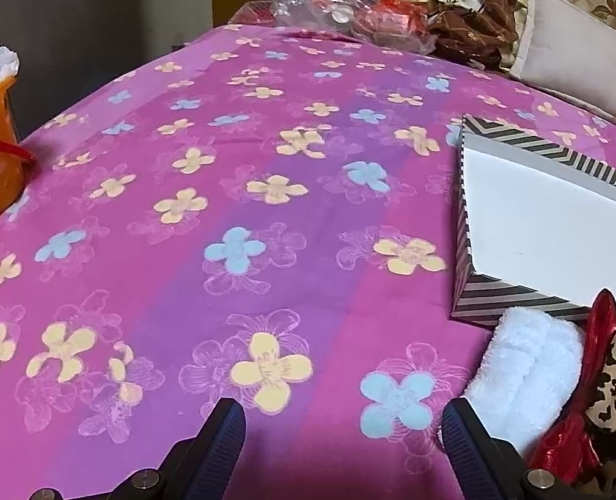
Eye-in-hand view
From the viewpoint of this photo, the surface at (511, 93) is 54.2 centimetres away.
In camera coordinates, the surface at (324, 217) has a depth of 26.0 centimetres.
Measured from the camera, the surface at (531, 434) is 11.6 centimetres away.
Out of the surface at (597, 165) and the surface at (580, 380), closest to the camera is the surface at (580, 380).
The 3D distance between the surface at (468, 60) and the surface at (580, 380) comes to 88.4 centimetres.
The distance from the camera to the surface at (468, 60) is 78.2 centimetres.
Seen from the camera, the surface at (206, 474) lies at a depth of 7.7 centimetres.
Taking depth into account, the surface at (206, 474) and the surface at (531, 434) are 12.2 centimetres apart.
